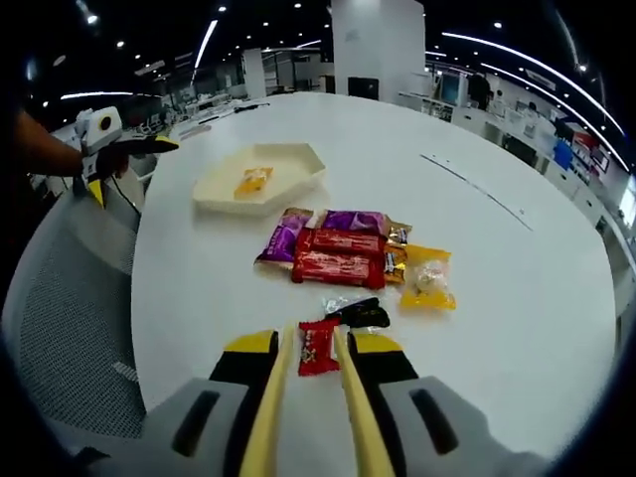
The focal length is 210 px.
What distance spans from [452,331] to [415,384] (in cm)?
12.4

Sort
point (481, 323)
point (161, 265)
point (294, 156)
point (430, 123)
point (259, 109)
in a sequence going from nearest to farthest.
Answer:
point (481, 323)
point (161, 265)
point (294, 156)
point (430, 123)
point (259, 109)

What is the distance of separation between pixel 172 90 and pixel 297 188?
678.3 cm

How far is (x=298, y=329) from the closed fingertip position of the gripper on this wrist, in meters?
0.043

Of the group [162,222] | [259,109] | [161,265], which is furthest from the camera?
[259,109]

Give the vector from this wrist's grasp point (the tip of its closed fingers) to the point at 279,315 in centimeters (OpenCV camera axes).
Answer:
(-4.1, 0.8, 4.2)

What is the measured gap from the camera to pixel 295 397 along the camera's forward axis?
0.120 m

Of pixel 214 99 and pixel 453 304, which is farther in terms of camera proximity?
pixel 214 99

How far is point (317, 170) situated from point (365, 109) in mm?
704

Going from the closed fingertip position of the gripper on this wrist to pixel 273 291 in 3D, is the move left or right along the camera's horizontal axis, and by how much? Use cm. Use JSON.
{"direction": "left", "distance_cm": 4.9}

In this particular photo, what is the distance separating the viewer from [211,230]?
0.254 m

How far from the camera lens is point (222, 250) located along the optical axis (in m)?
0.226

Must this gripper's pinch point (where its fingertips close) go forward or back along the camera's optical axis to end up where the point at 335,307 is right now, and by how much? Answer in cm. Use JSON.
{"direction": "forward", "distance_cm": 4.4}

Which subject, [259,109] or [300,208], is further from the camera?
[259,109]

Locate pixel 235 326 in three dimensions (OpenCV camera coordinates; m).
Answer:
(-0.069, 0.075, 0.162)

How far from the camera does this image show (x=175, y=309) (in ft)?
0.562

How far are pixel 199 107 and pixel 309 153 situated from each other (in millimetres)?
5643

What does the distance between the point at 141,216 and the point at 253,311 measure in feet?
1.077

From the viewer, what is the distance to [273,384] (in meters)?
0.060

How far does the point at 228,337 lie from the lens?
0.507ft

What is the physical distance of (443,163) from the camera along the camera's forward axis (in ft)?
1.224

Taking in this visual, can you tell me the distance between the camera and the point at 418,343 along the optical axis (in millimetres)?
141

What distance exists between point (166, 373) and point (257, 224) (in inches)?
7.94

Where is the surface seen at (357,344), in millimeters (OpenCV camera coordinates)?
(20, 49, 89)

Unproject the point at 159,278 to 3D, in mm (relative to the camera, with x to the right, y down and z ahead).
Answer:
(-186, 46, 198)

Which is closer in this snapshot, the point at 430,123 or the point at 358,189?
the point at 358,189

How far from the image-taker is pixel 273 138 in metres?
0.497
